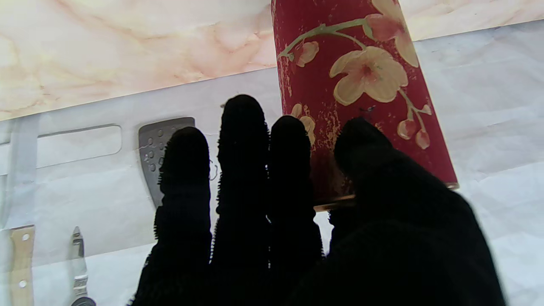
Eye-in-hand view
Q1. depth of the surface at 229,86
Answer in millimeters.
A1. About 353 mm.

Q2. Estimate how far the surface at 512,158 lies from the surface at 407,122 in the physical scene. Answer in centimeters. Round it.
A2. About 45 cm.

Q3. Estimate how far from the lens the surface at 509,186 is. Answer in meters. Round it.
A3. About 0.37 m.

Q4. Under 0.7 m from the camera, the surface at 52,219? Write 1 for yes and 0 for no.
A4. 1

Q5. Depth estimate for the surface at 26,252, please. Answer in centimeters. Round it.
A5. About 29 cm.

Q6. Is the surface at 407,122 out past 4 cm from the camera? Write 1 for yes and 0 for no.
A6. 1

